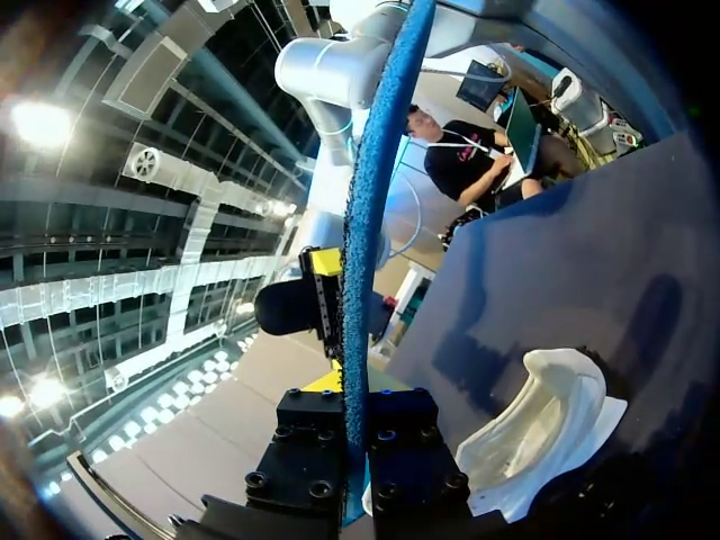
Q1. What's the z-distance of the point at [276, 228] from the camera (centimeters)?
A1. 701.8

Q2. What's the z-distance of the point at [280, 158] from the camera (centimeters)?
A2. 587.7

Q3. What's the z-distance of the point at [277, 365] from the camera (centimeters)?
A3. 242.3

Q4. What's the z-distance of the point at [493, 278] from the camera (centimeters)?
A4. 47.3

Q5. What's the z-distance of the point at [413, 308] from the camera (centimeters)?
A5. 177.3

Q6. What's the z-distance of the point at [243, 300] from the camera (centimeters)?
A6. 713.4

